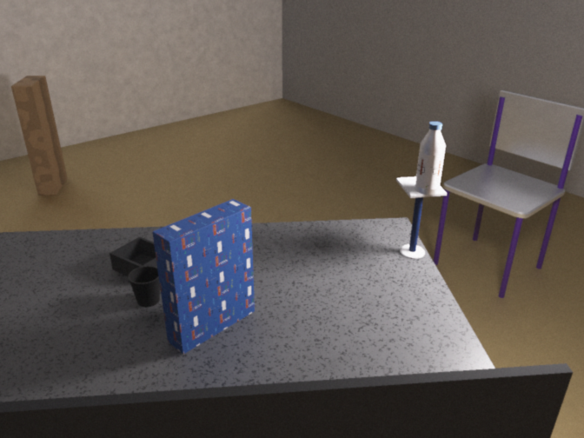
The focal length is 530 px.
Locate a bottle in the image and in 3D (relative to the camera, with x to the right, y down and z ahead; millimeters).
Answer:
(430, 161), at (345, -143, 1303)

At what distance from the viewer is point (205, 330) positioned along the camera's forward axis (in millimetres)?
1160

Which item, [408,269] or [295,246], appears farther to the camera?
[295,246]

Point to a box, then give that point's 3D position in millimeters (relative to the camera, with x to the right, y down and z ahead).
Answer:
[205,273], at (-179, 113, 1100)

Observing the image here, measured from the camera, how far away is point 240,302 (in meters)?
1.214

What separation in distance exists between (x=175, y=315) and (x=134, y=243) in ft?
1.394

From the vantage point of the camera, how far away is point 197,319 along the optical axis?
3.706 ft

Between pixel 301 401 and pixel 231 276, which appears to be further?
pixel 231 276

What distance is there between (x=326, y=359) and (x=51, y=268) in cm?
78.9

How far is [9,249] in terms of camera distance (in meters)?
1.507

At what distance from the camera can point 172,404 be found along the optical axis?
797 millimetres

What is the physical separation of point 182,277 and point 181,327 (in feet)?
0.383

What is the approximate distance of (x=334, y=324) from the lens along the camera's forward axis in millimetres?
1221

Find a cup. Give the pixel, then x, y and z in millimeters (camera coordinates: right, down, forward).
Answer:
[145,290], at (-342, 168, 1246)

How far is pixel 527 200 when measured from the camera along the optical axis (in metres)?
2.383

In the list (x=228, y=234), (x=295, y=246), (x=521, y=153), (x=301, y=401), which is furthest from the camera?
(x=521, y=153)

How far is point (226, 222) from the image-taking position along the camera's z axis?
1.094m

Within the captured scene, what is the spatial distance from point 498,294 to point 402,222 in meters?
1.133

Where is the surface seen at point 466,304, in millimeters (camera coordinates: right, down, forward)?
(816, 401, 2448)

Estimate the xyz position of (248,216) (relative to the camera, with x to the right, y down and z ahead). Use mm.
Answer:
(-94, -5, 1135)
